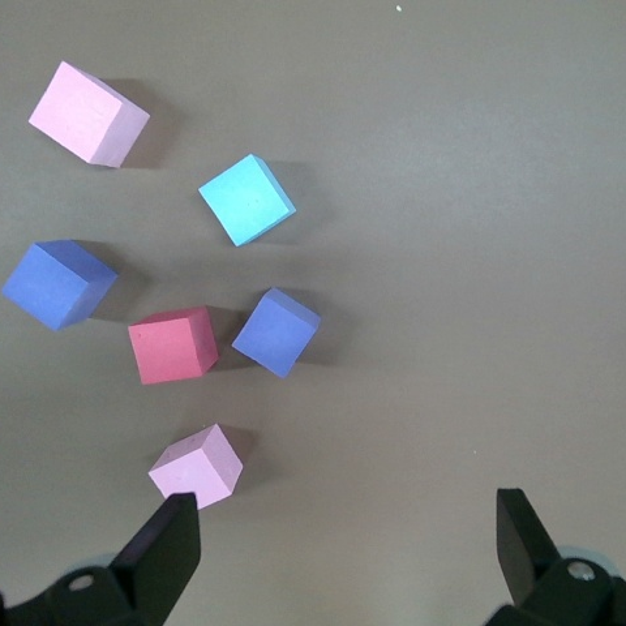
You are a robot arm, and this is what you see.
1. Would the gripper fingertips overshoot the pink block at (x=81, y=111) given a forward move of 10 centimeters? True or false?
False.
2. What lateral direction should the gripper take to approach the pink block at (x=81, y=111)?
Left.
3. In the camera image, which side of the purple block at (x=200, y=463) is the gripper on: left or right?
Right.
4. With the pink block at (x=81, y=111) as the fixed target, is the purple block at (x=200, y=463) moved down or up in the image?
Up.
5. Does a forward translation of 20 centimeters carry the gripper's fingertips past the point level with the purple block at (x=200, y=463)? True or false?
False.
